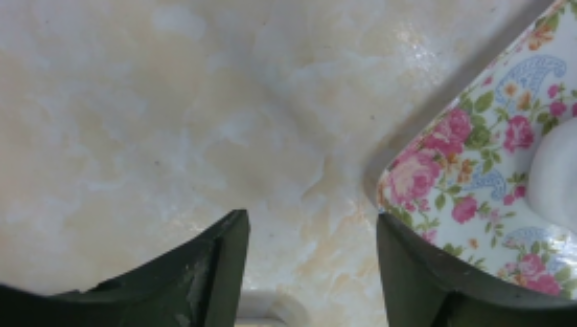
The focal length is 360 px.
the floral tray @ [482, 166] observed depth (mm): 192
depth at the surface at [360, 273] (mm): 207
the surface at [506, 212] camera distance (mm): 197
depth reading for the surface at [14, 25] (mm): 178
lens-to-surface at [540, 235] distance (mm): 200
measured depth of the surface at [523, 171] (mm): 193
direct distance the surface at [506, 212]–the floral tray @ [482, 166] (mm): 33
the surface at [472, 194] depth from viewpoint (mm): 195
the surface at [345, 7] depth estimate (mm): 178
